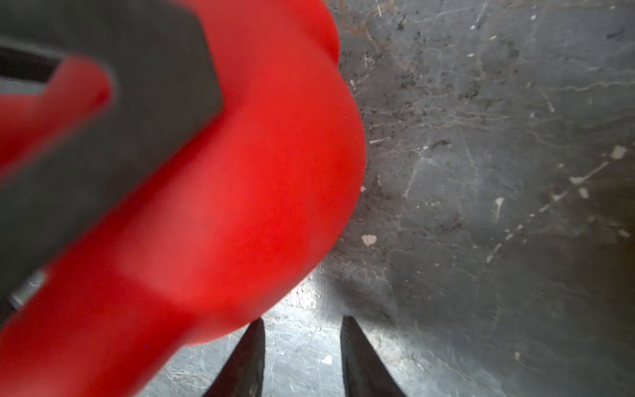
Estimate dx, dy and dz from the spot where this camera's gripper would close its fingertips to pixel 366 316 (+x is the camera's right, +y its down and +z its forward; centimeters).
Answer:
(3.4, 1.2, 3.1)

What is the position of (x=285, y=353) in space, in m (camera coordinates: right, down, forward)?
(-0.013, 0.090, 0.139)

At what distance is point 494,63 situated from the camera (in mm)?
111

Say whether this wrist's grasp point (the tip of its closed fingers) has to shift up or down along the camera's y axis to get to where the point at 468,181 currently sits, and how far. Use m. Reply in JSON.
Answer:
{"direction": "up", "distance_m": 0.059}

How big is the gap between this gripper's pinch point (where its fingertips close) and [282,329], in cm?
5.4

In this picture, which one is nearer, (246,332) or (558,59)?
(246,332)

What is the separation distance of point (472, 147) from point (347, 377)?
0.12 metres

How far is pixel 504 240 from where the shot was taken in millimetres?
109

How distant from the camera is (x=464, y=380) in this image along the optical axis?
4.44 inches

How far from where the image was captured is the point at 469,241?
0.11 m

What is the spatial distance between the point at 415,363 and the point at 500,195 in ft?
0.30

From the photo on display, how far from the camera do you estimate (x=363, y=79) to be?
0.423 feet

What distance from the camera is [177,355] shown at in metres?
0.16

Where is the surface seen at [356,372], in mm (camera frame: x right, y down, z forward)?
(15, 49, 67)

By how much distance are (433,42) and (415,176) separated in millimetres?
68

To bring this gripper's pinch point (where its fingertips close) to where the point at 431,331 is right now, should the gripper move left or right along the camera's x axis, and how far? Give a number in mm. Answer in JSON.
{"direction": "right", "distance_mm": 66}

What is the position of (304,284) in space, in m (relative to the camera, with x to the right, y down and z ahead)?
(-0.001, 0.049, 0.136)

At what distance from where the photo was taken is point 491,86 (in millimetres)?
112

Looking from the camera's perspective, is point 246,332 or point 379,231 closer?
point 246,332

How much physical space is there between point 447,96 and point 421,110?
1.4 centimetres

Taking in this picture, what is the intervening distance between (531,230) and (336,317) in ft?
0.35

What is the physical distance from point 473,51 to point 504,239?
0.295 ft

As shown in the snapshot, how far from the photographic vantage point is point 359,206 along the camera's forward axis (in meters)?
0.13

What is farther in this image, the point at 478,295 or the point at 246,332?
the point at 478,295

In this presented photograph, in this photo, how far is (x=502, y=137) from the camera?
110 mm
